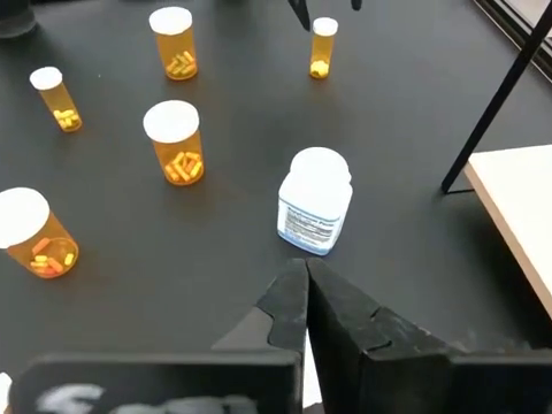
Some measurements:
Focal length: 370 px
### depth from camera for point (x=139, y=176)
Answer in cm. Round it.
about 36 cm

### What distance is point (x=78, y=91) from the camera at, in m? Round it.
about 0.43 m

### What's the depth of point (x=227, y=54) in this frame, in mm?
about 474 mm

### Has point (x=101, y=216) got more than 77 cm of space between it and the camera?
no

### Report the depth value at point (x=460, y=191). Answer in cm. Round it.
about 35 cm

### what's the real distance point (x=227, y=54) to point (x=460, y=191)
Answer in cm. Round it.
about 32 cm

